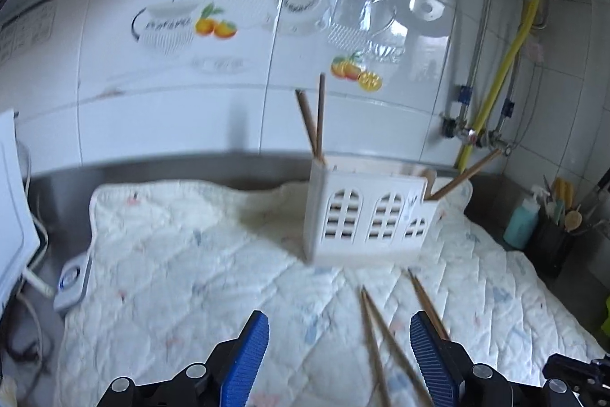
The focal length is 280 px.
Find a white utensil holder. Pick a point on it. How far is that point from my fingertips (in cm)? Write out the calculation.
Where the fingertips would meet: at (338, 317), depth: about 13.1 cm
White utensil holder: at (368, 211), depth: about 35.6 cm
Ahead = object depth - fingertip depth = 35.6 - 13.1 = 22.5 cm
Right of the fingertips: about 3.8 cm
Down from the fingertips: about -7.9 cm
Total distance = sqrt(ahead^2 + right^2 + down^2) = sqrt(22.5^2 + 3.8^2 + (-7.9)^2) = 24.1 cm
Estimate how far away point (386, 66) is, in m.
0.41
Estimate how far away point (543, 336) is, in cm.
32.6
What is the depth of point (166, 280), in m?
0.30
